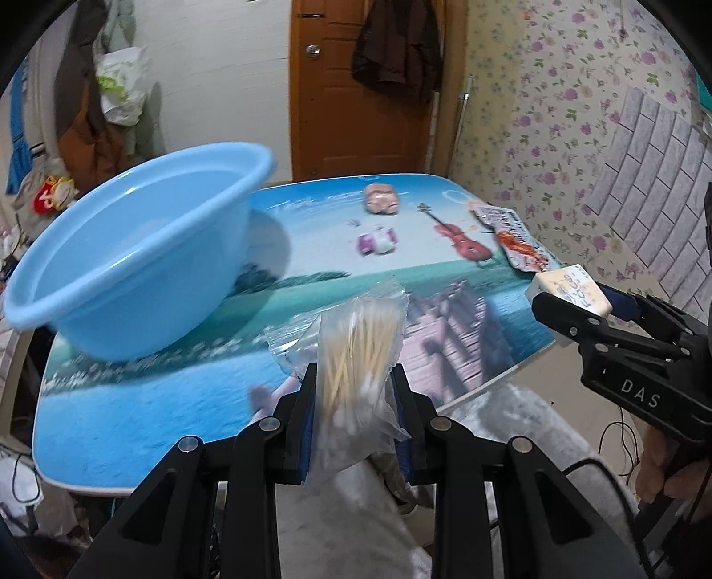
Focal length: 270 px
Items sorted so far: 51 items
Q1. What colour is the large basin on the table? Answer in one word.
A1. Blue

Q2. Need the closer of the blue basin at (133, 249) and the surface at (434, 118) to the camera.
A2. blue basin at (133, 249)

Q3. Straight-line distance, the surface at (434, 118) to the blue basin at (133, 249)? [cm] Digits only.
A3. 188.7

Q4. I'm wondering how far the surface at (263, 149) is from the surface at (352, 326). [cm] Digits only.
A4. 16.7

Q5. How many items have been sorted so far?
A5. So far, 51 items have been sorted.

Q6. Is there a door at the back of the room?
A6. Yes, there is a door at the back of the room.

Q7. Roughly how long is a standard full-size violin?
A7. A standard full-size violin is about 60 centimetres long.

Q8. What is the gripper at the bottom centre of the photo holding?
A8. A clear plastic bag of thin sticks

